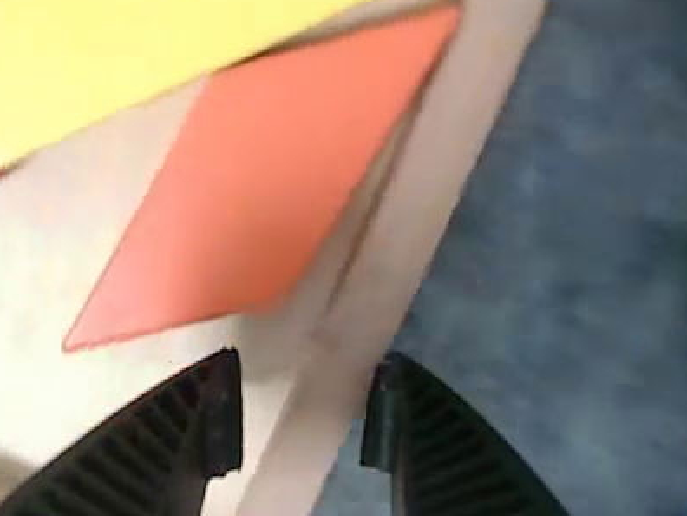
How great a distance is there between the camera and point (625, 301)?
0.130m

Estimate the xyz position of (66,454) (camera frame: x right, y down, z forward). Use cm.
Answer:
(-3.4, 2.4, 9.6)

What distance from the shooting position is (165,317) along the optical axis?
123 mm

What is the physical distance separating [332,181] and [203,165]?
2.0 centimetres

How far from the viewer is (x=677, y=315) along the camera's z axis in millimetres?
131

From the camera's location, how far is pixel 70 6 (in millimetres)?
110

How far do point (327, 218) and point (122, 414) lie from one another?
42mm

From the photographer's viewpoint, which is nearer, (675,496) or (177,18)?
(177,18)

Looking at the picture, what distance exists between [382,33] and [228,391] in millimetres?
56

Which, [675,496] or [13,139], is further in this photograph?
[675,496]

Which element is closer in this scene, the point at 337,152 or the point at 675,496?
the point at 337,152

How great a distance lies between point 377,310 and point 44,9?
67mm

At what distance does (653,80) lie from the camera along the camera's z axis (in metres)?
0.121

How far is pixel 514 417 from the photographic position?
0.135 meters

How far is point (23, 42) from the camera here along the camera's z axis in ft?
0.365

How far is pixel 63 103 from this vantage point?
11.4cm

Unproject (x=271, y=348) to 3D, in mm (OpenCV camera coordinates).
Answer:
(-12, 15, 130)

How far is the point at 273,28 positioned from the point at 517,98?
0.124 feet

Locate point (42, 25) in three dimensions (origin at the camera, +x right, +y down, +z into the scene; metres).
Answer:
(-0.044, -0.034, 0.111)

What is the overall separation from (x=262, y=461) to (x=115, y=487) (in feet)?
0.141

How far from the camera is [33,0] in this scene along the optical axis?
0.110 metres
